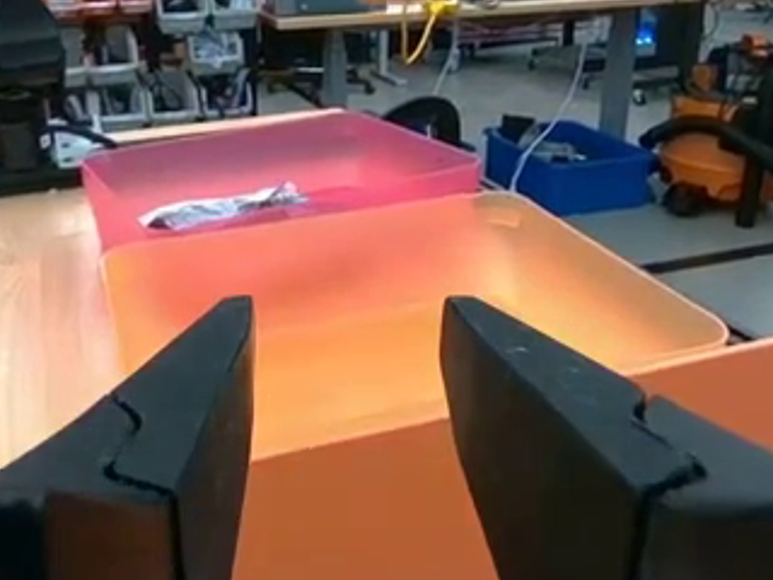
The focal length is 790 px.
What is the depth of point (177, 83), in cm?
239.7
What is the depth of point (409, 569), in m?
0.204
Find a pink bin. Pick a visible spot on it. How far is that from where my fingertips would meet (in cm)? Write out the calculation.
Where the fingertips would meet: pixel (351, 325), depth ≈ 10.9 cm
Pink bin: pixel (358, 163), depth ≈ 69.7 cm
Ahead = object depth − fingertip depth = 69.7 − 10.9 = 58.8 cm
Right of the fingertips ≈ 6.3 cm
Down from the fingertips ≈ -4.4 cm
Straight-line distance = √(ahead² + right² + down²) = √(58.8² + 6.3² + (-4.4)²) = 59.3 cm
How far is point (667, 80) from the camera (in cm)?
351.7
